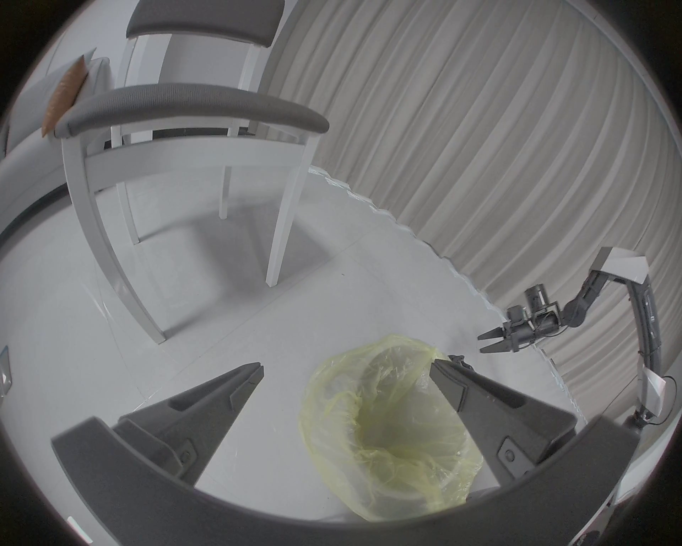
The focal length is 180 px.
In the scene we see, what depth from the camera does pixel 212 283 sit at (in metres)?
0.449

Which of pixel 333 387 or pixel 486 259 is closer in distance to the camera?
pixel 333 387

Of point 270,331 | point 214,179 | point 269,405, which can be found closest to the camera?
point 269,405

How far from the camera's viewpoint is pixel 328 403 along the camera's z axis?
0.174m

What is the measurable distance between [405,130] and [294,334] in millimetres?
1370

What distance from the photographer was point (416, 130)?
0.944m

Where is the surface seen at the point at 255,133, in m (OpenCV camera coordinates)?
(-0.899, -1.479, 1.531)

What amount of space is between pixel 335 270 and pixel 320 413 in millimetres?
550

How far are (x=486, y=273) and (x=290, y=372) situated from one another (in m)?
1.367

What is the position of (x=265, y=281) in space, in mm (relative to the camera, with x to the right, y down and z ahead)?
(-227, 23, 530)

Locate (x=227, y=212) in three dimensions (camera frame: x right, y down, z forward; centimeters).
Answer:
(-46.4, -25.4, 66.1)

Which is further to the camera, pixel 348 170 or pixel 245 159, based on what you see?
pixel 348 170

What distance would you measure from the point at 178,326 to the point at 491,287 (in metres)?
1.694

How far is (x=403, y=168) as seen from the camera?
1.093 metres

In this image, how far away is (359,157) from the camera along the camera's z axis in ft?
4.043

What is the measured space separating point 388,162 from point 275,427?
1.490 meters

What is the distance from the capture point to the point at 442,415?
0.238 meters

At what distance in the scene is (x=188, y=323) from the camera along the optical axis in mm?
352

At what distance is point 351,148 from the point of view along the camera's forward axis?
1199mm

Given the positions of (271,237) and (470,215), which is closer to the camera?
(271,237)

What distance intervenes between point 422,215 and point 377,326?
3.091 feet

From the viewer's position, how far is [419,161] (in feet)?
3.447

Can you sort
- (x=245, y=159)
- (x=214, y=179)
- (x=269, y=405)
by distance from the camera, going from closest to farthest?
(x=245, y=159) → (x=269, y=405) → (x=214, y=179)
